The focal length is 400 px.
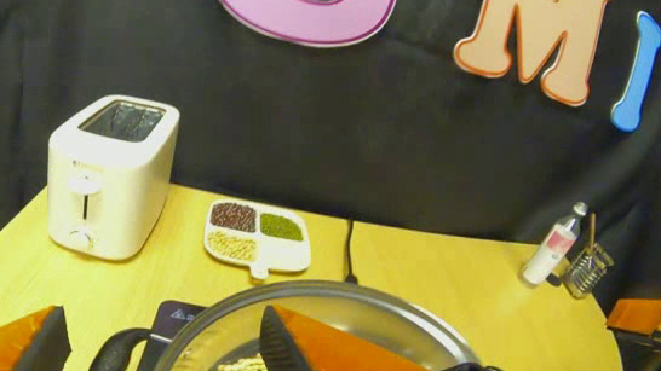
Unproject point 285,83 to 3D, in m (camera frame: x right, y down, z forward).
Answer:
(-0.061, -0.165, 0.541)

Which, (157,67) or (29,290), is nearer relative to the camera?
(29,290)

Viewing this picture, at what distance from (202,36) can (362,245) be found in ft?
1.41

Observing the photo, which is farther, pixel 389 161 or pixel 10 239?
pixel 389 161

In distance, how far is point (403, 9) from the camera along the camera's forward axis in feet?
1.65

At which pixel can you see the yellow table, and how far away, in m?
(469, 291), 0.583 m

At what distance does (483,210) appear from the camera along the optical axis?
2.318 feet

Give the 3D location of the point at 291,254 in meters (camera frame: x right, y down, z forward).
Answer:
(-0.048, 0.103, 0.509)

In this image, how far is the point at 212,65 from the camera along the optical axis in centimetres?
51.1

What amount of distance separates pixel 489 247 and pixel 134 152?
0.69 m

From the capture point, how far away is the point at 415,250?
641 mm

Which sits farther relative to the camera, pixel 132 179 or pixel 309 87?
pixel 309 87

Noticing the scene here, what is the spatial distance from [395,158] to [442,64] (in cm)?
18.1

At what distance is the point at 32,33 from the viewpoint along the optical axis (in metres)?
0.42

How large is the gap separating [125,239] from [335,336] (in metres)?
0.33

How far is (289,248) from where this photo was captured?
1.697ft

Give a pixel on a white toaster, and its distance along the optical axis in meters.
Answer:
(113, 177), 0.330 meters

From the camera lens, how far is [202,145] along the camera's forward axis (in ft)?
1.86

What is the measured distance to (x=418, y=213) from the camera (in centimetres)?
68.1
